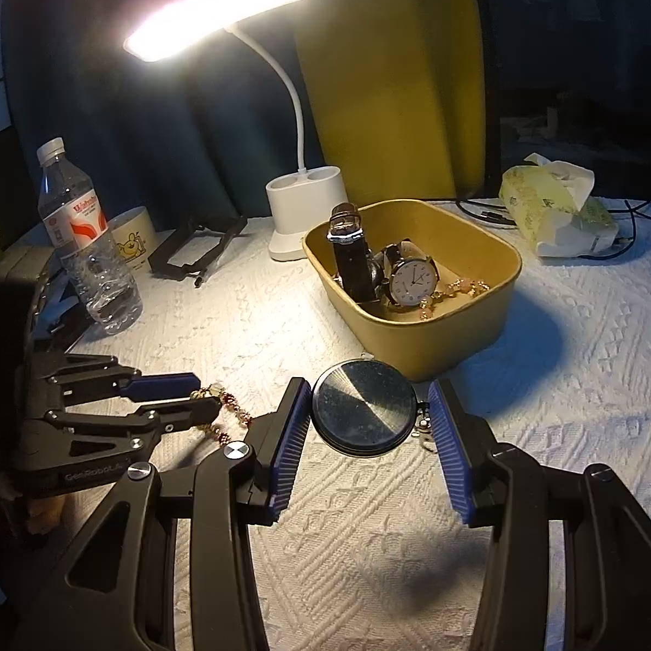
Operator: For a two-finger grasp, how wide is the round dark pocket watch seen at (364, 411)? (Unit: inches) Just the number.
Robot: 1.5
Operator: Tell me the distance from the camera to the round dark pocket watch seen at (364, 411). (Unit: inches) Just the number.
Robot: 4.4
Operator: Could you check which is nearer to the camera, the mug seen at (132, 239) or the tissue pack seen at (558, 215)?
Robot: tissue pack
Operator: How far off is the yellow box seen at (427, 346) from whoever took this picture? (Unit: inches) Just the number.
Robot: 7.0
